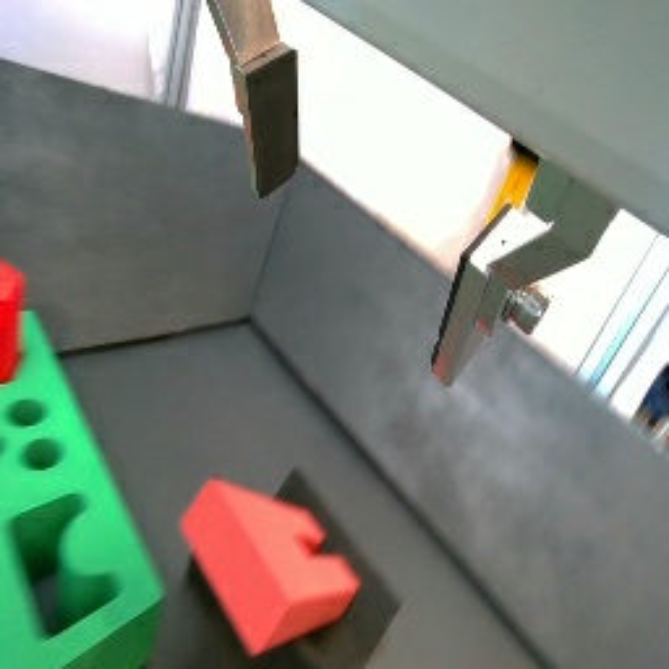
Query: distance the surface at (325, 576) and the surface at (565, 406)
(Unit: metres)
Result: 0.324 m.
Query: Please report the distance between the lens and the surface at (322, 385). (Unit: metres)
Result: 0.498 m.
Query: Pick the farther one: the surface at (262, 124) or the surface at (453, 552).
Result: The surface at (453, 552).
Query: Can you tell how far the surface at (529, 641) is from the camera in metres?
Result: 0.373 m.
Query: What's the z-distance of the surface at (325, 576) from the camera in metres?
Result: 0.259 m.
